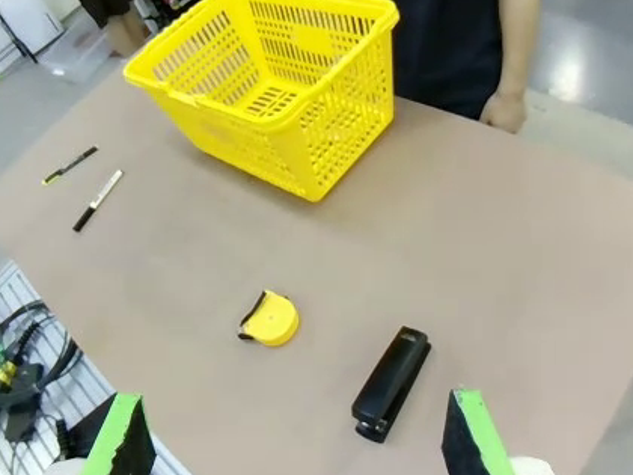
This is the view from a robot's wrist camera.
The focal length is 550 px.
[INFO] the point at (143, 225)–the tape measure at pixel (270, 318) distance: 316 mm
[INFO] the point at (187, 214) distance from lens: 805 mm
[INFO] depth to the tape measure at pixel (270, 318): 623 mm
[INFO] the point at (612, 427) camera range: 1207 mm
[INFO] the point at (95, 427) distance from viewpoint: 779 mm
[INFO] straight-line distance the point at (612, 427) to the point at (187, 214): 1166 mm
